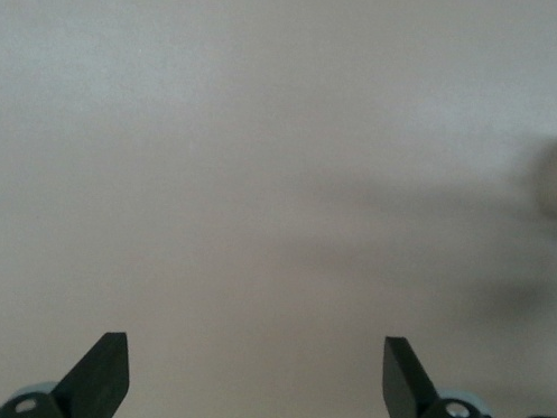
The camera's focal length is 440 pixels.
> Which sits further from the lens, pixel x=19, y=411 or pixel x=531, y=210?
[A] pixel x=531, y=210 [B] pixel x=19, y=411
[A] pixel x=531, y=210
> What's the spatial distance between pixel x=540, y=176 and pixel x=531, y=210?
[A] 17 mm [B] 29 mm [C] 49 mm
[C] 49 mm
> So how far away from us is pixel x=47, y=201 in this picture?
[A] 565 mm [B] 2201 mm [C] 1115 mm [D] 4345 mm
[A] 565 mm
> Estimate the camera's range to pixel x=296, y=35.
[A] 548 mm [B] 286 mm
[A] 548 mm
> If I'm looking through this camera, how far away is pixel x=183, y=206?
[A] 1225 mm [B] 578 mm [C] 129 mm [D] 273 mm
[B] 578 mm
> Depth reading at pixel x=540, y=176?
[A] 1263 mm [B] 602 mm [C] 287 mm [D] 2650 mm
[B] 602 mm
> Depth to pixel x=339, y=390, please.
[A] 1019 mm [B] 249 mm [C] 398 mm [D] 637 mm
[D] 637 mm
